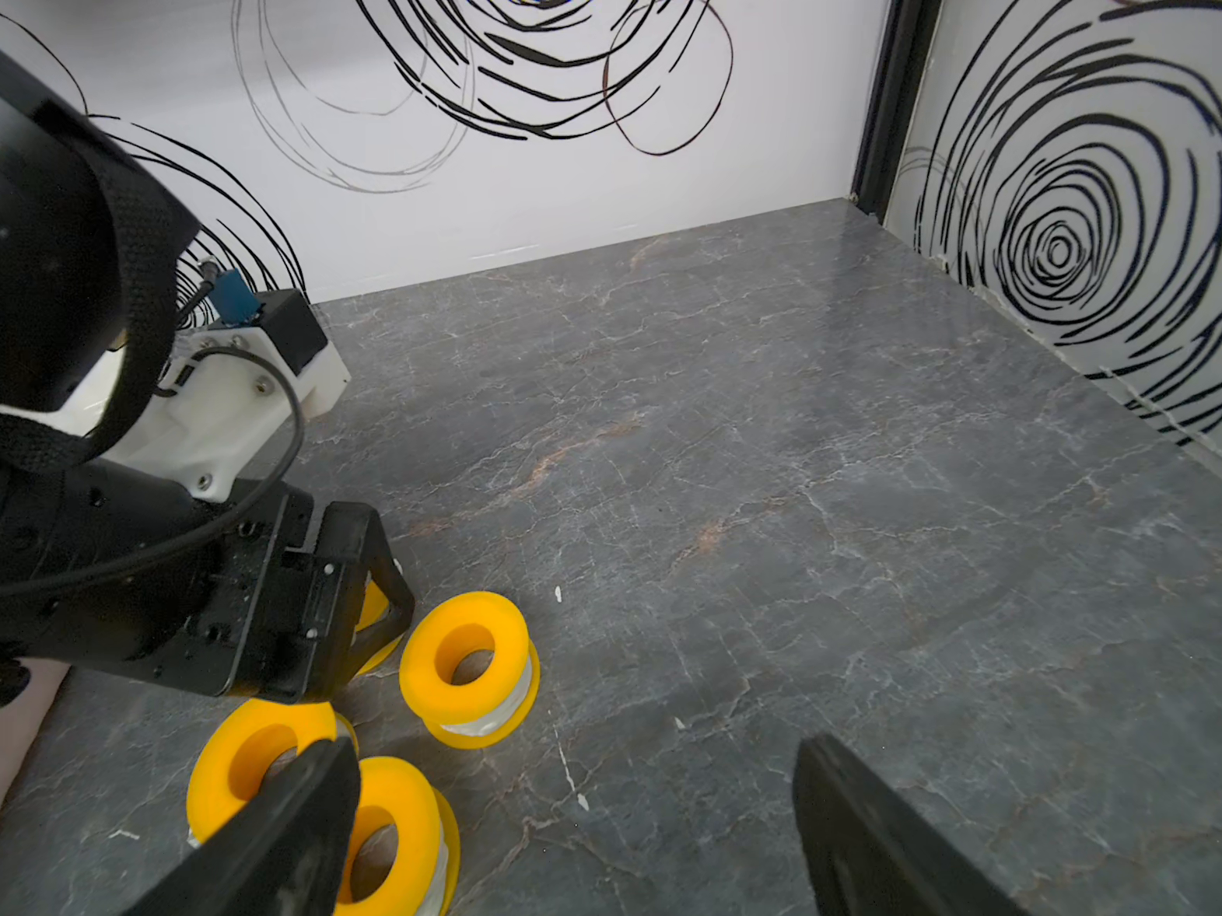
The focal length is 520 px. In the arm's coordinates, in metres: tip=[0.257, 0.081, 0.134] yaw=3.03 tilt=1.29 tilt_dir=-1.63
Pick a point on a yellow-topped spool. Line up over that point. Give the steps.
Yellow-topped spool: pixel (405, 805)
Spot straight below the gripper: (648, 907)
Offset right in the picture ~ -0.083 m
Offset up in the picture ~ 0.025 m
Picture right, in the arm's axes = (cos(yaw), sin(yaw)) = (cos(3.03), sin(3.03)) = (-0.994, 0.111)
Picture up, in the arm's axes = (-sin(yaw), cos(yaw)) = (-0.111, -0.994)
Move = offset right * picture right + offset up * picture up = -0.083 * (-0.994, 0.111) + 0.025 * (-0.111, -0.994) = (0.080, -0.034) m
New position = tip + move = (0.257, 0.081) + (0.080, -0.034) = (0.337, 0.047) m
Length of the move = sqrt(0.080**2 + (-0.034)**2) = 0.087 m
Lined up to begin with (within 0.02 m)? 0.087 >= 0.02, so no
